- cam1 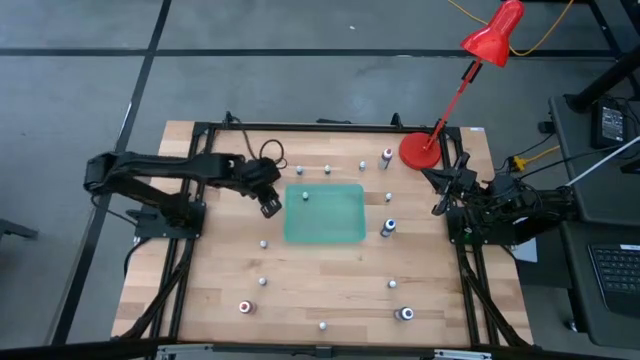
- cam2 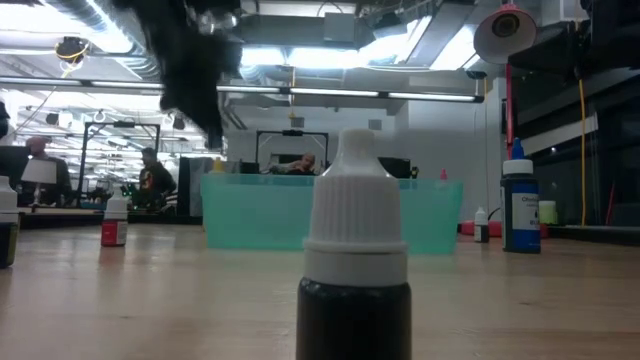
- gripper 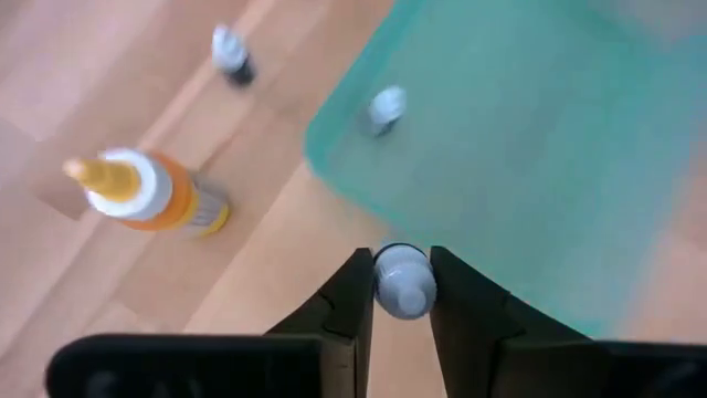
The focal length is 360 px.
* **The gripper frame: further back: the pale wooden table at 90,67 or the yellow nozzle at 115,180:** pale wooden table
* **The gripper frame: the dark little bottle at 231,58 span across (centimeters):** 2.3
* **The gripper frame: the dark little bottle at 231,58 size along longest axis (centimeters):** 4.1
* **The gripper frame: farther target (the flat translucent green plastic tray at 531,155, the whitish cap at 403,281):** flat translucent green plastic tray
